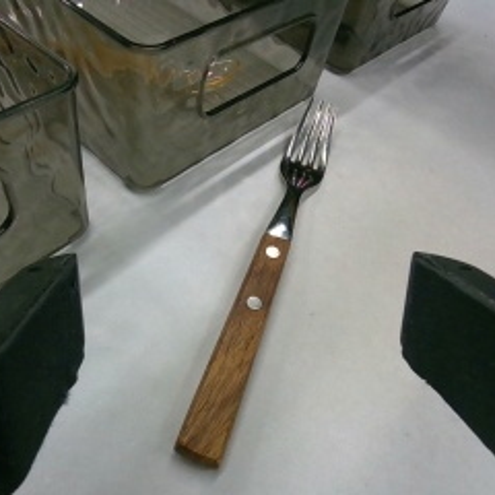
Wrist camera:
* **the handle at <207, 427> width across:** 1.5 cm
